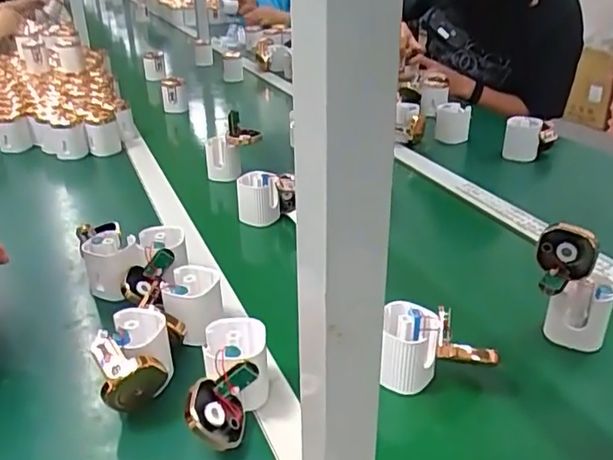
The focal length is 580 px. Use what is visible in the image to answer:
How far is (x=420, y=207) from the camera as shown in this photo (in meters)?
0.961

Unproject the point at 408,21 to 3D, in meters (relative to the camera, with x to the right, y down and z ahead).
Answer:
(0.276, -0.565, 1.580)

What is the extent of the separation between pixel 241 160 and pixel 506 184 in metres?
0.489

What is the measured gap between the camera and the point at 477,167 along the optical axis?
1.088 meters

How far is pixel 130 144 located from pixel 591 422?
3.241ft

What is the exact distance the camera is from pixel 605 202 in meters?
1.042

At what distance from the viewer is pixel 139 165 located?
1.111 metres

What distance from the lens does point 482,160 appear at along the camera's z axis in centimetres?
108.0

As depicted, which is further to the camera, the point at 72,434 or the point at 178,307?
the point at 178,307

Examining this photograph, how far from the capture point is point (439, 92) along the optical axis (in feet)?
4.278

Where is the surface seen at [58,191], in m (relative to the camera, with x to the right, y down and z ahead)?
(-0.516, -0.081, 1.177)

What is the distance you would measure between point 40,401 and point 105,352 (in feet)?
0.354

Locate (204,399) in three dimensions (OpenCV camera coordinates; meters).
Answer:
(-0.085, 0.141, 0.477)

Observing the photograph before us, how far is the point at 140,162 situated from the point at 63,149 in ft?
0.524

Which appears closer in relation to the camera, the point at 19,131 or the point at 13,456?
the point at 13,456

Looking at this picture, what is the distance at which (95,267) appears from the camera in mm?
658

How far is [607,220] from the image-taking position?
1043 millimetres

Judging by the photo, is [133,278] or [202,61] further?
[202,61]

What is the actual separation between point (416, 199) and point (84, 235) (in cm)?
53.5

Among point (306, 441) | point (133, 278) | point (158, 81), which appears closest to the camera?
point (306, 441)

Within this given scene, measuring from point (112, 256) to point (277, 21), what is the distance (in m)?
1.639

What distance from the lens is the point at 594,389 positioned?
56.1 centimetres

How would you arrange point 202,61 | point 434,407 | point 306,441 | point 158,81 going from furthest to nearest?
point 202,61, point 158,81, point 434,407, point 306,441
